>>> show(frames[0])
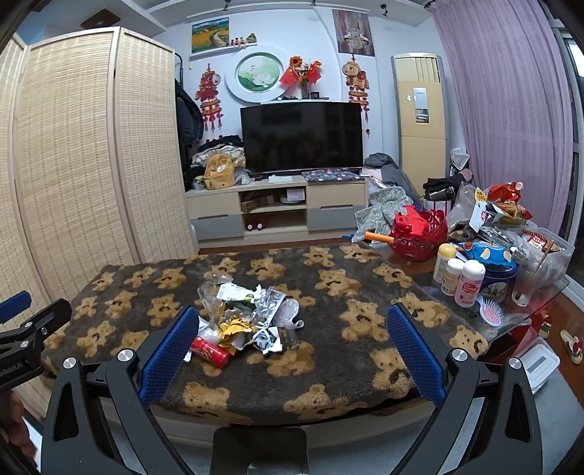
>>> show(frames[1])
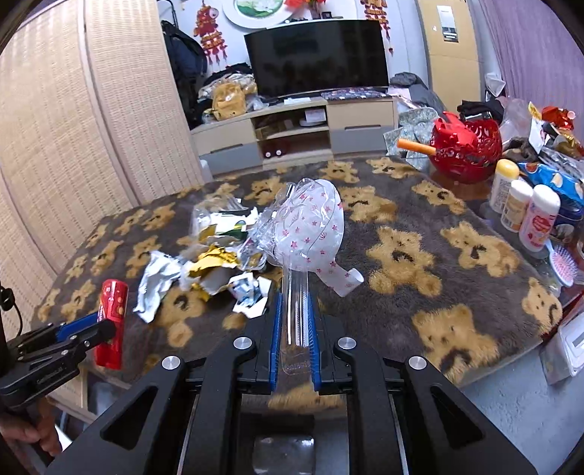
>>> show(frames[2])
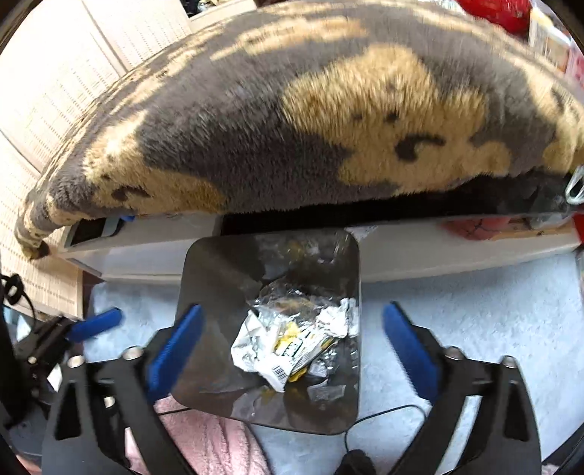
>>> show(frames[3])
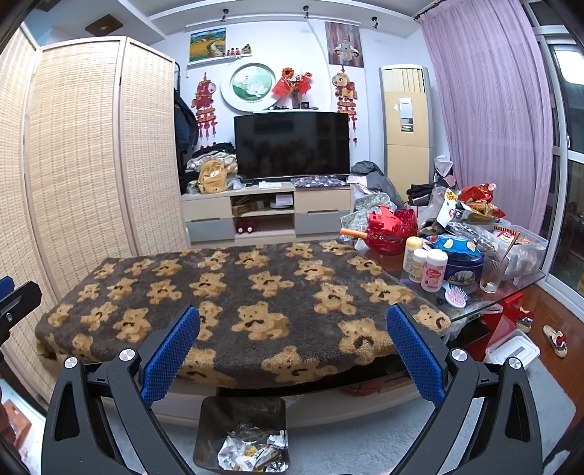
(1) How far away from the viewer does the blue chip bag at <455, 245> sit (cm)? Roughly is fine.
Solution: 51 cm
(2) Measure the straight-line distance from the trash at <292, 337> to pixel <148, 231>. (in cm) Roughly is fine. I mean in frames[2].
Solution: 27 cm
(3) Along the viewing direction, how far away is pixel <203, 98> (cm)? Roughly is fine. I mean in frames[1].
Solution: 150 cm
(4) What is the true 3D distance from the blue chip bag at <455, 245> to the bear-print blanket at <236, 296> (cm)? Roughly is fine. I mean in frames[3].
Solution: 59 cm
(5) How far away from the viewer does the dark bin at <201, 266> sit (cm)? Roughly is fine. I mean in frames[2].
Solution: 26 cm
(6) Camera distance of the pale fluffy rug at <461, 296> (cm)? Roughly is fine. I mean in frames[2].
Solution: 36 cm
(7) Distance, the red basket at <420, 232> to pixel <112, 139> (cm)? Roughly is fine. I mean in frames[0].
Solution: 118 cm
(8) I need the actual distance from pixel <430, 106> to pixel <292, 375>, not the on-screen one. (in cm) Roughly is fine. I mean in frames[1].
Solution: 191 cm
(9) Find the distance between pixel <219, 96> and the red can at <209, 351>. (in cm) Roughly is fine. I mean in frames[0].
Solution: 224 cm
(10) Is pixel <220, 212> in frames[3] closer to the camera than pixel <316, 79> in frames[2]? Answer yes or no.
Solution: no
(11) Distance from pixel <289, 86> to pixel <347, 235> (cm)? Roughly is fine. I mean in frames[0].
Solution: 149 cm
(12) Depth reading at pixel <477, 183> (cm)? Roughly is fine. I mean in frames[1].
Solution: 38 cm
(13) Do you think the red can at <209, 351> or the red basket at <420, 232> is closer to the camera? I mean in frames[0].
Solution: the red can
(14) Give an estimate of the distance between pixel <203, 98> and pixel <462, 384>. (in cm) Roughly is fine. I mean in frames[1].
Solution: 203 cm
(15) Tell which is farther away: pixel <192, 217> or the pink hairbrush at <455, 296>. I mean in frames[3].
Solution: pixel <192, 217>
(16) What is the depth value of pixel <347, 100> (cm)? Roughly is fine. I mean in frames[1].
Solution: 129 cm
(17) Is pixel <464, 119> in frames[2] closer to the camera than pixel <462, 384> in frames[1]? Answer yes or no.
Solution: yes
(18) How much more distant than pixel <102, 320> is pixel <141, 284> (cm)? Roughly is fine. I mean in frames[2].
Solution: 41 cm
